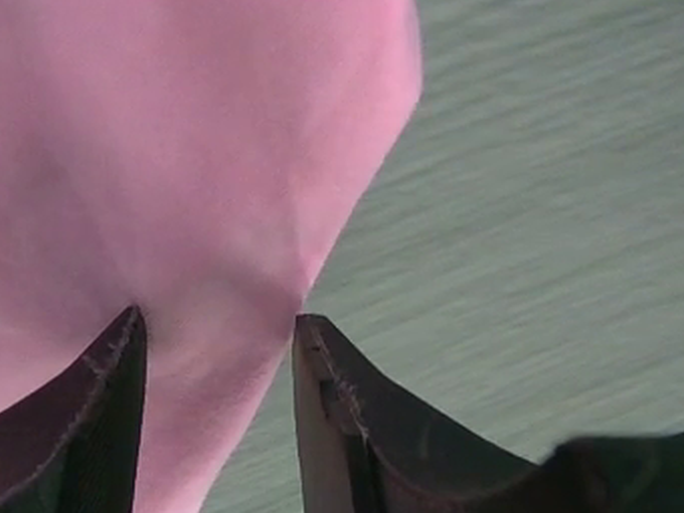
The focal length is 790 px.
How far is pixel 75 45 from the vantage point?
4.64 inches

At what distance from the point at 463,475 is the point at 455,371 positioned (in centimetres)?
11.1

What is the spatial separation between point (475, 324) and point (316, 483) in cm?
8.3

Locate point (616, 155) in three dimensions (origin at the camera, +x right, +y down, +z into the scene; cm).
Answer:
(5.7, -2.1, 17.3)

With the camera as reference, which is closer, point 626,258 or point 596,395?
point 626,258

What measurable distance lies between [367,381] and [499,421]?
3.95 inches

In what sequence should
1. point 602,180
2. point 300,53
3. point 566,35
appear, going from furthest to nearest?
1. point 602,180
2. point 566,35
3. point 300,53

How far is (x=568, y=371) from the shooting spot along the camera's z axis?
20.2 cm

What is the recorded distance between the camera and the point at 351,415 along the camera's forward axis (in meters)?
0.096

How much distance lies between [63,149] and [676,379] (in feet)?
0.559

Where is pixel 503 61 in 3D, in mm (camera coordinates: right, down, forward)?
(30, -36, 151)

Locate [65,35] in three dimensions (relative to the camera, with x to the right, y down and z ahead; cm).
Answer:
(-4.3, -3.4, 11.7)

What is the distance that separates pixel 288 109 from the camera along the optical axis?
136mm

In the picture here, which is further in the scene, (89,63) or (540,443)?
(540,443)

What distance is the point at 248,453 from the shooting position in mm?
176

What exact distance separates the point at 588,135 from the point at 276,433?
9.1cm

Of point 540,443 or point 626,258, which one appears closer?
point 626,258

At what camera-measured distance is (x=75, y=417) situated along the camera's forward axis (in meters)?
0.092

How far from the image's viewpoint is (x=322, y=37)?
0.432 ft

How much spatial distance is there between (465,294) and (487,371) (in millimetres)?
25

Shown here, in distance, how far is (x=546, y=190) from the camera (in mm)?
170

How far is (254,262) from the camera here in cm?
14.7

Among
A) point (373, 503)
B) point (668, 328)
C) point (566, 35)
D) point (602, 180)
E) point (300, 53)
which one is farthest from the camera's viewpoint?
point (668, 328)
